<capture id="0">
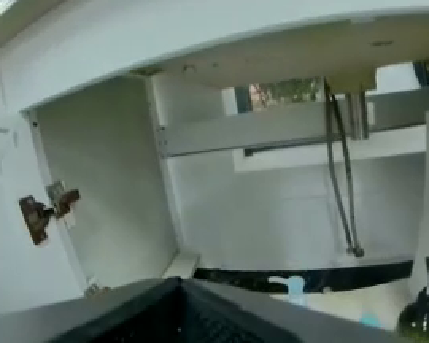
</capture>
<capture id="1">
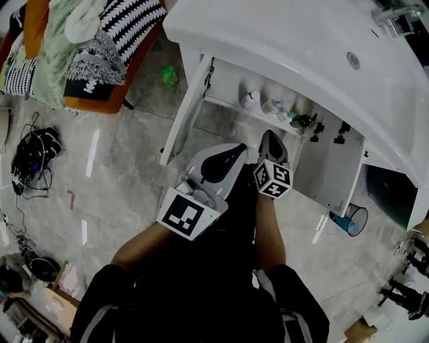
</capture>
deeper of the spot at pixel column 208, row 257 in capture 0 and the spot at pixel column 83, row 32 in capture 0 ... the spot at pixel column 208, row 257 in capture 0
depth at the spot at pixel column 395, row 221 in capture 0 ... 24 in
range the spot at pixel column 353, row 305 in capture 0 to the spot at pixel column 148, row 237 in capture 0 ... 18 in
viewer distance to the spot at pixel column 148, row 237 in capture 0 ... 22 in
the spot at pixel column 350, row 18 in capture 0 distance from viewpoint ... 6 in
